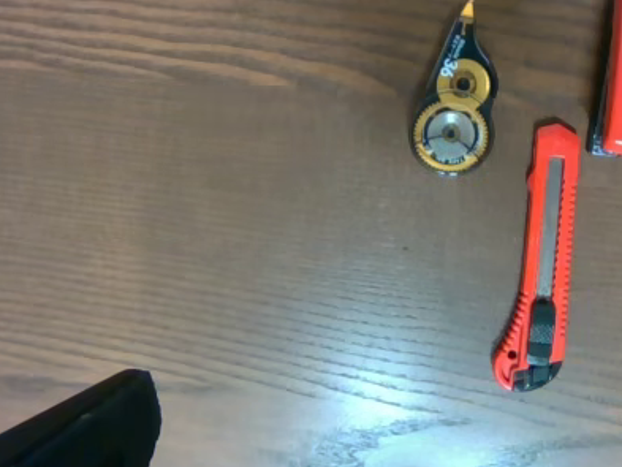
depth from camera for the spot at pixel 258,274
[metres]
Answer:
Roughly 0.32 metres from the viewpoint.
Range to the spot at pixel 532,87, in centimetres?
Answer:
That's 27 centimetres.
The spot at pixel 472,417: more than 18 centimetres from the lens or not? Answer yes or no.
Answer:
Yes.
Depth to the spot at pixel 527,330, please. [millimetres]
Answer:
Its depth is about 268 millimetres.
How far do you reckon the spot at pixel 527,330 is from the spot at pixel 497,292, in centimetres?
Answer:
Approximately 3 centimetres.
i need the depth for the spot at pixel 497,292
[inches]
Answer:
It's roughly 11 inches from the lens.
